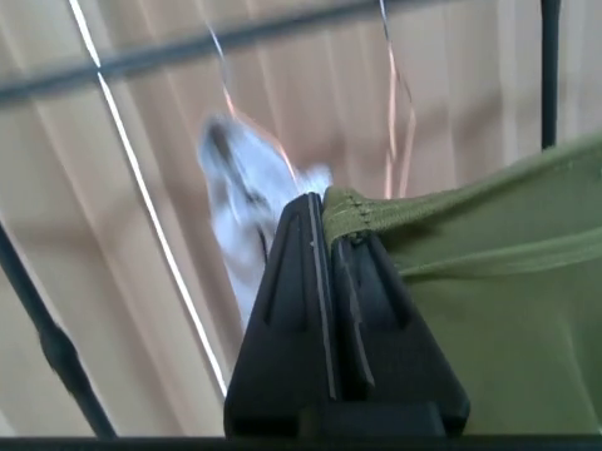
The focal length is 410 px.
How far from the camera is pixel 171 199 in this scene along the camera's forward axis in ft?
2.21

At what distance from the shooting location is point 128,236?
2.211 ft

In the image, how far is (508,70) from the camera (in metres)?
0.78

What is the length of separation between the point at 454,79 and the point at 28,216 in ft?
2.53

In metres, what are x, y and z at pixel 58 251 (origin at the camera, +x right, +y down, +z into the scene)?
(-0.399, 0.042, 0.659)

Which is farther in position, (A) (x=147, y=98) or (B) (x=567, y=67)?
(B) (x=567, y=67)

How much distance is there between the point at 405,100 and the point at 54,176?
1.994 ft

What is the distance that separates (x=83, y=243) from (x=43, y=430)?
15.39 inches

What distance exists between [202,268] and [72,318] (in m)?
0.24

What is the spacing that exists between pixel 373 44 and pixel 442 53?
0.14 m

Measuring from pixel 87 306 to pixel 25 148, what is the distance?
0.924ft

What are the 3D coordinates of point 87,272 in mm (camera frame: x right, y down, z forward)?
(-367, 81, 689)

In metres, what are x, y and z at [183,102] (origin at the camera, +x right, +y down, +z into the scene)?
(-0.185, -0.195, 0.638)

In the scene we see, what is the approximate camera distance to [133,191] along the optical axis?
2.131 feet

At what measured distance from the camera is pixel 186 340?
29.91 inches

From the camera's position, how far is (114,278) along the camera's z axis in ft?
2.30

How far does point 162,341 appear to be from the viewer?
0.76 m

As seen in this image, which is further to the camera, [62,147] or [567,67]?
[567,67]

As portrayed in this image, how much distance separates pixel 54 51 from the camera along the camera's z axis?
0.56m

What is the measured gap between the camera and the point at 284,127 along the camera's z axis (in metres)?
0.70
